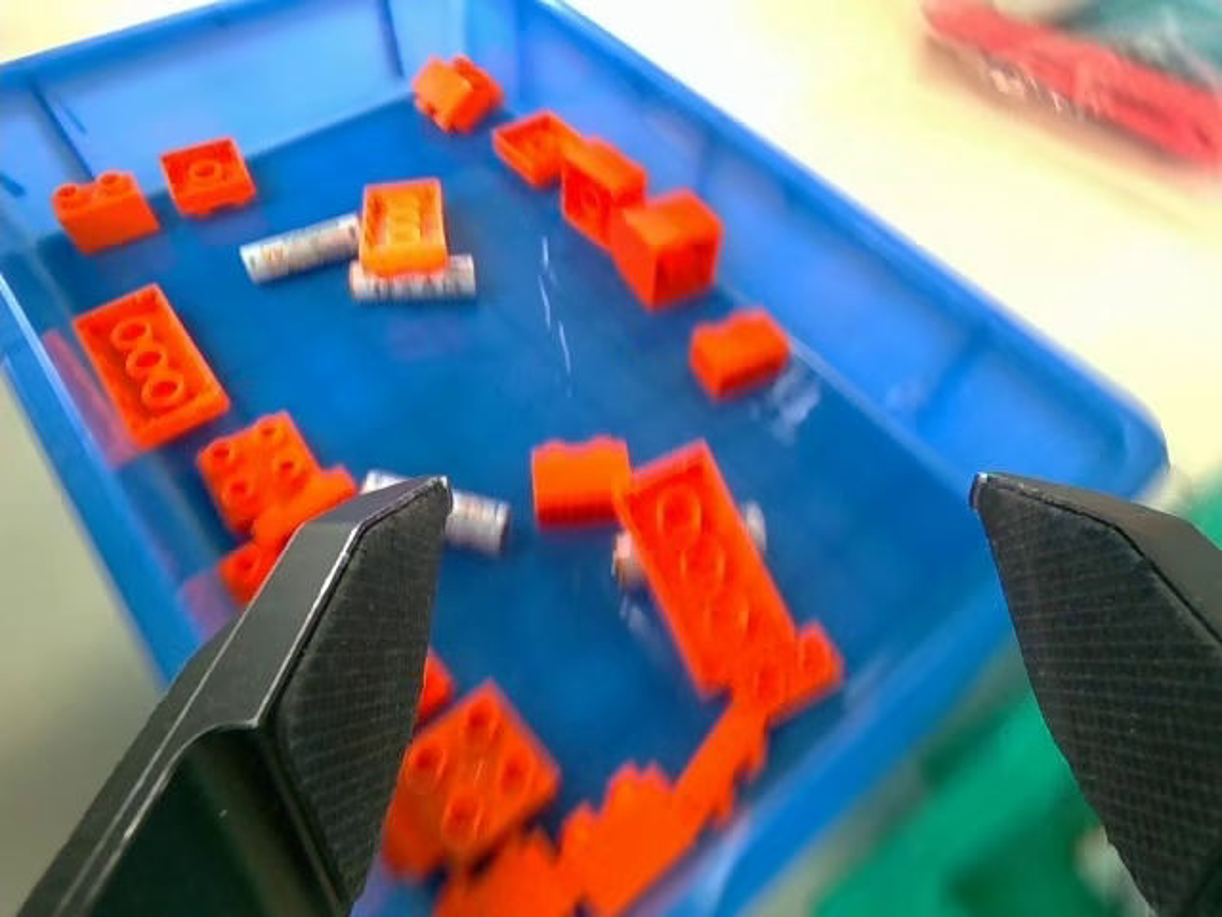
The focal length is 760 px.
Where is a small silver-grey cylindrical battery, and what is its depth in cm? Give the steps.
Pixel: (312, 247)
Edges: (245, 266), (357, 233)
Apparent span = √((357 − 245)² + (266 − 233)²) = 117 px
True span ≈ 4.2 cm
Depth = focal length × true span ÷ apparent span = 760 × 4.2 ÷ 117 = 27.3 cm
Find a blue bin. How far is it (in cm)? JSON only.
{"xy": [913, 390], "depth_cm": 23.5}
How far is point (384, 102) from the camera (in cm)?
33.9
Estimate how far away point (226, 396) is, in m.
0.24
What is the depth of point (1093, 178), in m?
0.35
